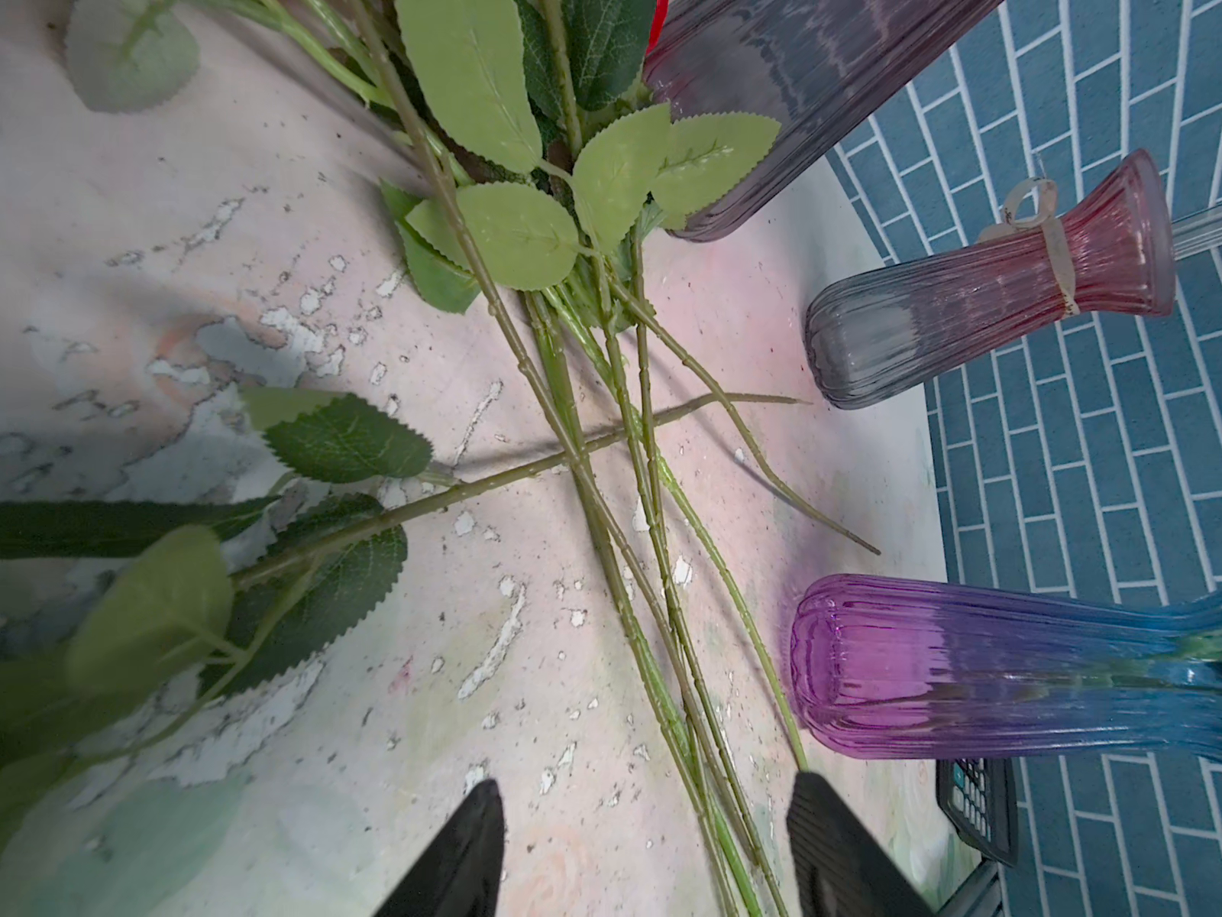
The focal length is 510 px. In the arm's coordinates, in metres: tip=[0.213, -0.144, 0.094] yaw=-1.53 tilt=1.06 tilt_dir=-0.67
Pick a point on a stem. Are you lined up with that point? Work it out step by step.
Stem: at (638, 303)
Going straight down, the gripper lands at: (408, 746)
Offset right in the image ≈ 0.058 m
Offset up in the image ≈ 0.150 m
Image right, in the arm's axes = (cos(yaw), sin(yaw)) = (cos(-1.53), sin(-1.53)) = (0.041, -0.999)
Image up, in the arm's axes = (-sin(yaw), cos(yaw)) = (0.999, 0.041)
Move = offset right · image right + offset up · image up = 0.058 · (0.041, -0.999) + 0.150 · (0.999, 0.041) = (0.152, -0.052) m
Target = tip + move = (0.213, -0.144) + (0.152, -0.052) = (0.365, -0.196) m
Distance to move = √(0.152² + (-0.052)²) = 0.161 m
Lined up (within 0.02 m)? 0.161 ≥ 0.02, so no
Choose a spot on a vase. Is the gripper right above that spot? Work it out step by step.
Vase: at (907, 319)
Going straight down, the gripper lands at: (408, 746)
Offset right in the image ≈ 0.313 m
Offset up in the image ≈ 0.247 m
Image right, in the arm's axes = (cos(yaw), sin(yaw)) = (cos(-1.53), sin(-1.53)) = (0.041, -0.999)
Image up, in the arm's axes = (-sin(yaw), cos(yaw)) = (0.999, 0.041)
Move = offset right · image right + offset up · image up = 0.313 · (0.041, -0.999) + 0.247 · (0.999, 0.041) = (0.260, -0.303) m
Target = tip + move = (0.213, -0.144) + (0.260, -0.303) = (0.473, -0.447) m
Distance to move = √(0.260² + (-0.303)²) = 0.399 m
Lined up (within 0.02 m)? 0.399 ≥ 0.02, so no
